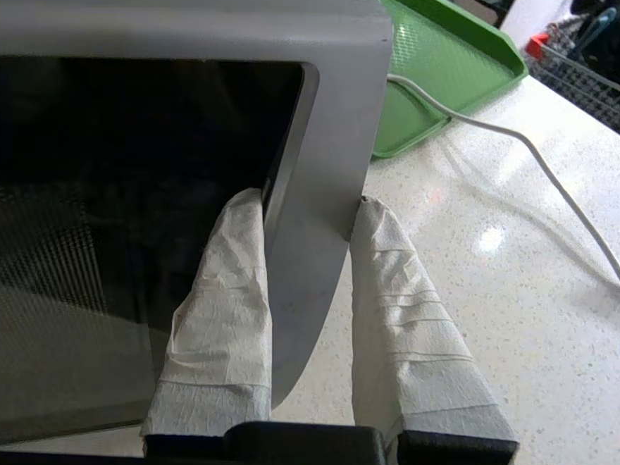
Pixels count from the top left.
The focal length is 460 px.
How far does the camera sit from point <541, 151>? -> 0.597 m
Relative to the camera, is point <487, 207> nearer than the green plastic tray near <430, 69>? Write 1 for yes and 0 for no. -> 1
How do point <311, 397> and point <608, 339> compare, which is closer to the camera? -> Point <311, 397>
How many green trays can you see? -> Just one
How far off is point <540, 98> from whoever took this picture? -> 0.679 m
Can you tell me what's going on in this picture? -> A gripper with two tape-wrapped fingers is positioned around the edge of a grey appliance with a dark window, on a pale speckled countertop with a green tray and a light-coloured cable nearby.
